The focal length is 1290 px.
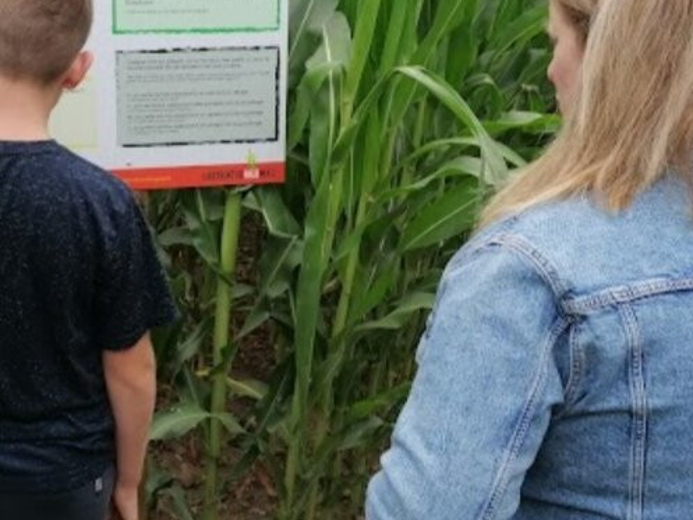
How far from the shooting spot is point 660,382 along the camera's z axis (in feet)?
4.36

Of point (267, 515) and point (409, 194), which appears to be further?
point (267, 515)

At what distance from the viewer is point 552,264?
130cm

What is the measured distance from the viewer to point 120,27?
7.51ft

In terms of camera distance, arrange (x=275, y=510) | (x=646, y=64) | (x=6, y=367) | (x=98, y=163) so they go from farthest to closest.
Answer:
1. (x=275, y=510)
2. (x=98, y=163)
3. (x=6, y=367)
4. (x=646, y=64)

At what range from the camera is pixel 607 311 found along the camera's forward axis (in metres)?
1.30

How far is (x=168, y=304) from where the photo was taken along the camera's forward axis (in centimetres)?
210

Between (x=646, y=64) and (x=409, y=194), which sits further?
(x=409, y=194)

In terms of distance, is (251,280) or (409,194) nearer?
(409,194)

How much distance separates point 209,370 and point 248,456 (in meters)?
0.22

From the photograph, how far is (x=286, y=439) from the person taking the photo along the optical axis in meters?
2.69

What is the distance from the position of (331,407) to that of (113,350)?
0.76 meters

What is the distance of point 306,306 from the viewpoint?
8.02 ft

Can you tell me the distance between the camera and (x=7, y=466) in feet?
6.59

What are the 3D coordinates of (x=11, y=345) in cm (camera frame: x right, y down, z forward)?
(-51, 13, 196)

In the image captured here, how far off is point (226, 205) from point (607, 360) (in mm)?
1382

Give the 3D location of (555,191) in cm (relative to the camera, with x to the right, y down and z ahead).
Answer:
(22, -7, 137)

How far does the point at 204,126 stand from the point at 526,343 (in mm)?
1254

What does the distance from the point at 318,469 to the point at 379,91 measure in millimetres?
856

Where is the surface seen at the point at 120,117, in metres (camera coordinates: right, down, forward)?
(-0.41, -0.26, 2.34)

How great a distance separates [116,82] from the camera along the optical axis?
231 cm

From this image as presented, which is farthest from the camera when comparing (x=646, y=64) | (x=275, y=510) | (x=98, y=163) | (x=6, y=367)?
(x=275, y=510)

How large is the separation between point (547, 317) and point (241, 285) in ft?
4.71
